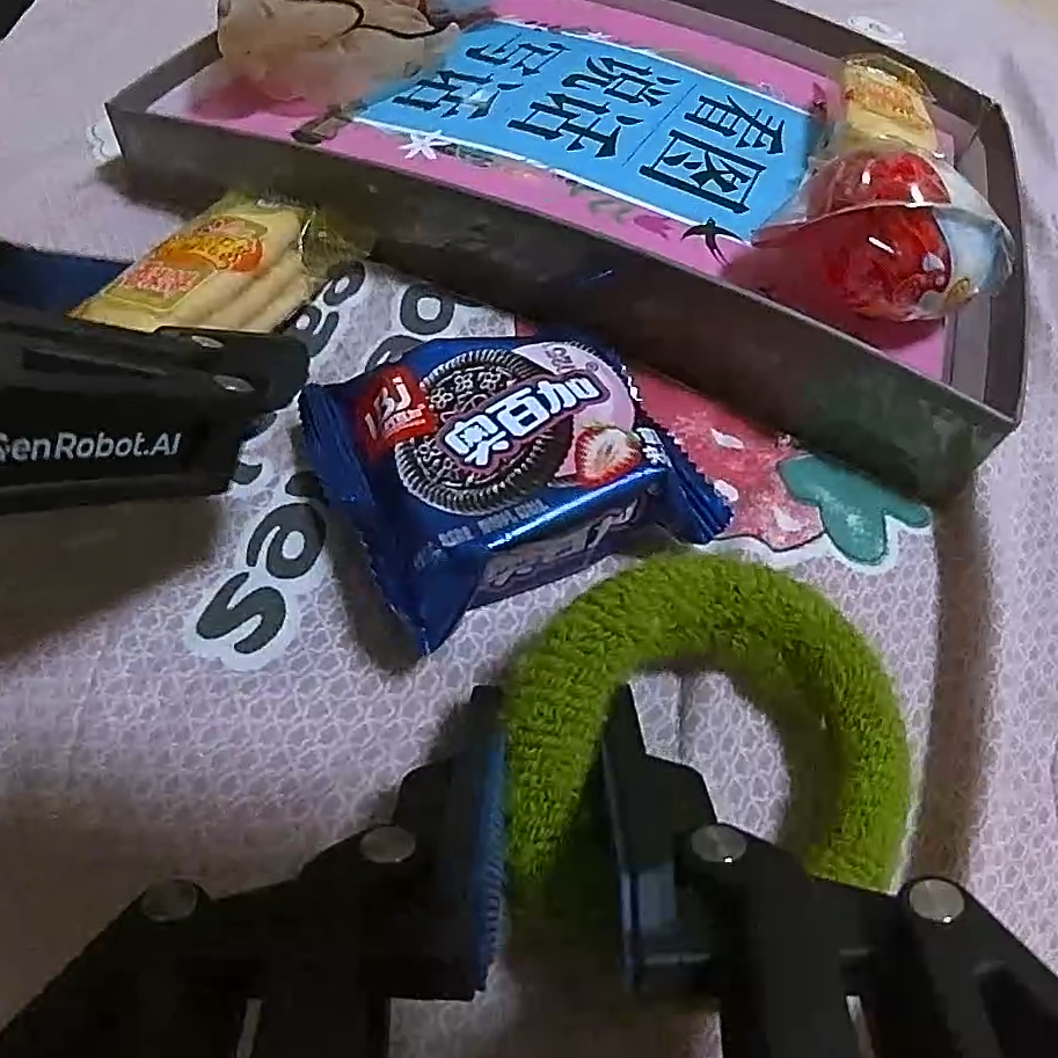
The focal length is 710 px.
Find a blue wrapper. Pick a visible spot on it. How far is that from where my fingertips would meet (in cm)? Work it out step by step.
Where the fingertips would meet: pixel (561, 721), depth ≈ 12.9 cm
Blue wrapper: pixel (481, 464), depth ≈ 12.9 cm
Ahead = object depth − fingertip depth = 12.9 − 12.9 = 0.0 cm
Right of the fingertips ≈ -1.5 cm
Down from the fingertips ≈ -4.8 cm
Total distance = √(ahead² + right² + down²) = √(0.0² + (-1.5)² + (-4.8)²) = 5.0 cm
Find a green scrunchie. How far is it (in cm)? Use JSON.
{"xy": [751, 621], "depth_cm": 12.3}
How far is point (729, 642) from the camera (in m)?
0.12
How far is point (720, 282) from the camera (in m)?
0.15
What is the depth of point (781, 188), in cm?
22.2
